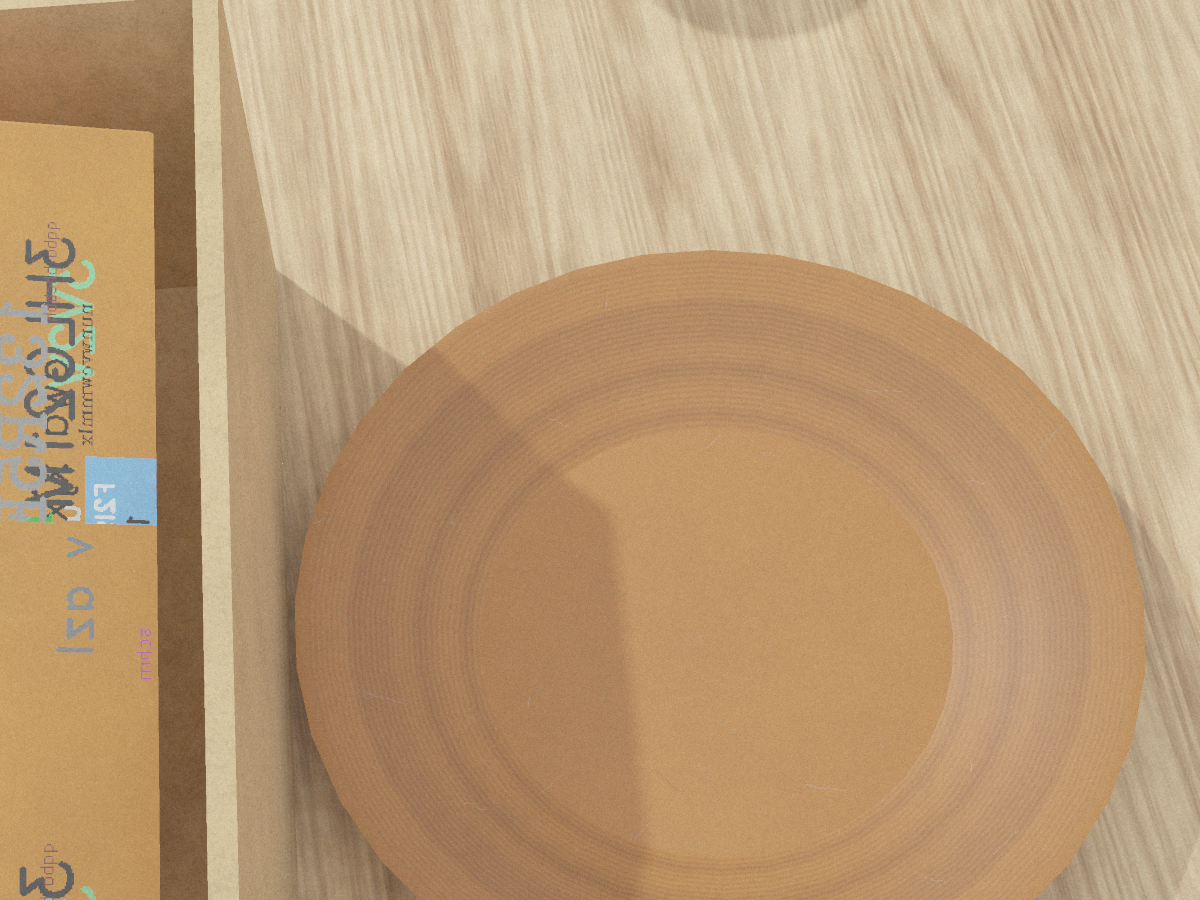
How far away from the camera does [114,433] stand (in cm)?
51.8

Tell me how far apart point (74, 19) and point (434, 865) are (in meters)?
0.209

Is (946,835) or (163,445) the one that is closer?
(946,835)

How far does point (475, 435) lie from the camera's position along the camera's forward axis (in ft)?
2.082

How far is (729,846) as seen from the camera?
1.934ft

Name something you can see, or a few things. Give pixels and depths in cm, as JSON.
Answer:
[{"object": "plate", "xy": [719, 600], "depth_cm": 62.1}]

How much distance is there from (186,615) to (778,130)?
213 millimetres

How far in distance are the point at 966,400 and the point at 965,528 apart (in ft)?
0.109

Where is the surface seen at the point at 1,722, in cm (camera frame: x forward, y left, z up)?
(49.2, 11.7, -5.3)

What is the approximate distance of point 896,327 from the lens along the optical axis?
64.4 cm

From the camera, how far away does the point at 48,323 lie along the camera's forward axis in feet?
1.713

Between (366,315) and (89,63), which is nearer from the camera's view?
(89,63)

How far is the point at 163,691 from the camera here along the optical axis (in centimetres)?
61.0

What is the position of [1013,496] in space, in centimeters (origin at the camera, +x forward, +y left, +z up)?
(62.5, -10.3, -1.2)

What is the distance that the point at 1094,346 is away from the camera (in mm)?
662

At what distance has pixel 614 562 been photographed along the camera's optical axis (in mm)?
626

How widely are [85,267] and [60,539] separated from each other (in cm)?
6.0
